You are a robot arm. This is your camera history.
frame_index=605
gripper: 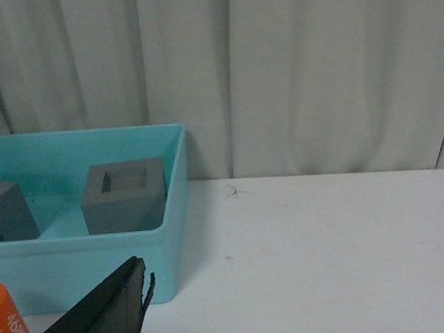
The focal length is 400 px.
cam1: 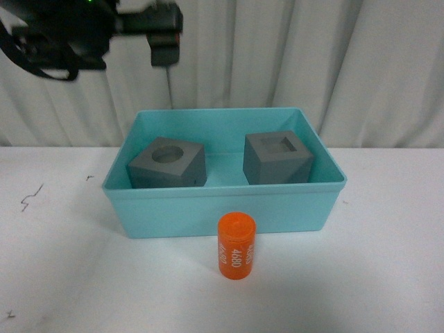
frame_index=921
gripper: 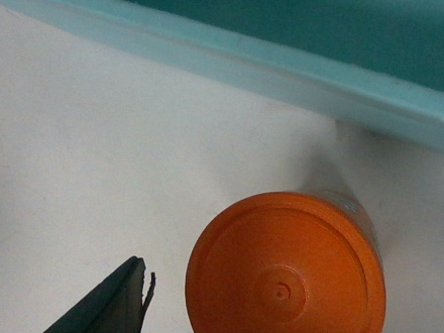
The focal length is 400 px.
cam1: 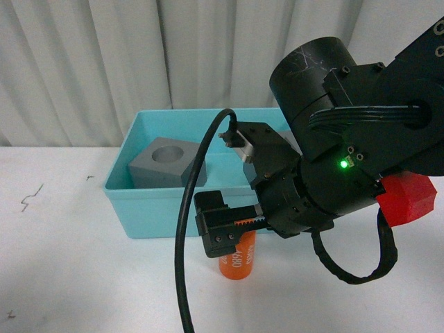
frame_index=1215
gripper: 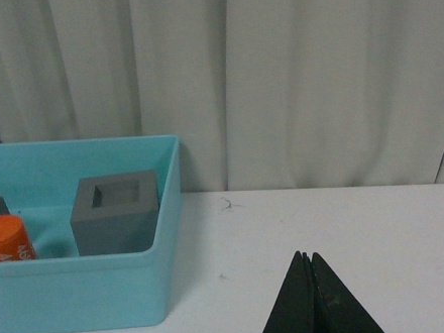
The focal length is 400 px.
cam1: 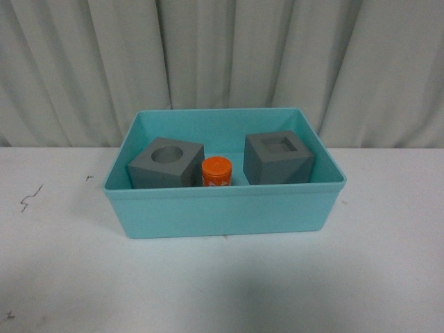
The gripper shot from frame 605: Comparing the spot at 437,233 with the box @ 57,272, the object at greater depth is the spot at 437,233.
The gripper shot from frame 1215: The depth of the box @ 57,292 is 0.366 m.
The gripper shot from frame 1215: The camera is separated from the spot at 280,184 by 0.596 m.
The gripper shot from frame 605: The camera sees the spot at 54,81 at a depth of 0.549 m.
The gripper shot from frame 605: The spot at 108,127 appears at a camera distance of 0.582 m.
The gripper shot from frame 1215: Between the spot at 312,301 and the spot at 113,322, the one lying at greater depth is the spot at 113,322.
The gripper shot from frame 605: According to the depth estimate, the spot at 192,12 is 0.487 m from the camera.
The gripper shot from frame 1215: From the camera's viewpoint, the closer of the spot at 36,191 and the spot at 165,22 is the spot at 165,22.
